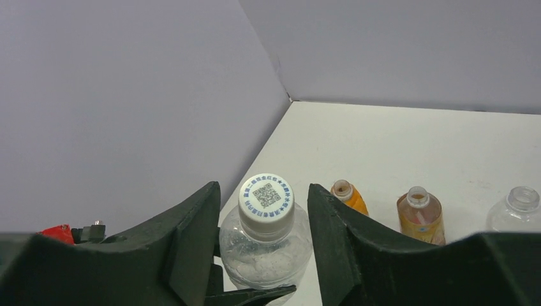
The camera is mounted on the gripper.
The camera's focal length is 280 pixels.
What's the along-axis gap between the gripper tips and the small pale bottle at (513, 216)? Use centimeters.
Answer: roughly 8 cm
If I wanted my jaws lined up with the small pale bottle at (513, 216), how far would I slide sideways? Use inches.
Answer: 12 in right
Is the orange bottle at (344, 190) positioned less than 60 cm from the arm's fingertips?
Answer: yes
